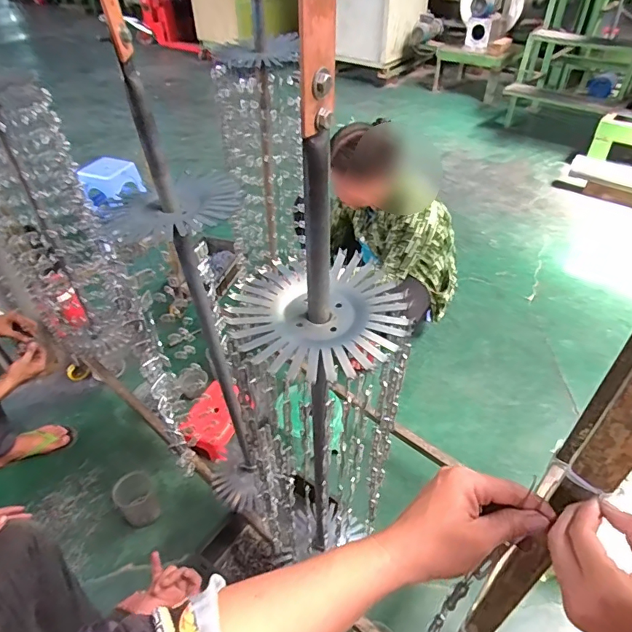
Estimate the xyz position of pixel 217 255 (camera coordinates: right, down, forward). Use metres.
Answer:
(-0.498, -0.307, 2.327)

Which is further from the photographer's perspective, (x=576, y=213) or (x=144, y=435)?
(x=576, y=213)

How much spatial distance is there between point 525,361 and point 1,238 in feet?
5.88

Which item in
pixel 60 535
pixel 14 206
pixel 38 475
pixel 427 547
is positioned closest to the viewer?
pixel 427 547

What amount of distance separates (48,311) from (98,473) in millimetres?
533

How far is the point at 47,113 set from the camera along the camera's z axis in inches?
37.96

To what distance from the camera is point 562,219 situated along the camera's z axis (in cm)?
254.7

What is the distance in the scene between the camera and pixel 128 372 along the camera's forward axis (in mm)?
1734

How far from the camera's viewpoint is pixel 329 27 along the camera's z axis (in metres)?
0.34

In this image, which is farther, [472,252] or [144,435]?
[472,252]

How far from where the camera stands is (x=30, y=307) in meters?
1.33

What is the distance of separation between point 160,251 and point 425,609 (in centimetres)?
116.4

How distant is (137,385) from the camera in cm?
163.6

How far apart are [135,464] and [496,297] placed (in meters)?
1.70

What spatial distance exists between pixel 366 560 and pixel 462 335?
168.7 centimetres

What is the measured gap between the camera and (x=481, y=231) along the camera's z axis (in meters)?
2.51

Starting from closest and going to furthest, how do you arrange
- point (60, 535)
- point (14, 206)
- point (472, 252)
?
1. point (14, 206)
2. point (60, 535)
3. point (472, 252)

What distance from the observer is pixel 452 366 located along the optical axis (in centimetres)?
187.7

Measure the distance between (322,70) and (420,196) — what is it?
1.23 metres

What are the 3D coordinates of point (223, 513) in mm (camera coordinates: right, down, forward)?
(-273, 587, 1368)

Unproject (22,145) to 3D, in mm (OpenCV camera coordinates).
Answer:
(-625, -362, 980)

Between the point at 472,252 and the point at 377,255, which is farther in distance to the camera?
the point at 472,252

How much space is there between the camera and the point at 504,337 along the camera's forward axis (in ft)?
6.64
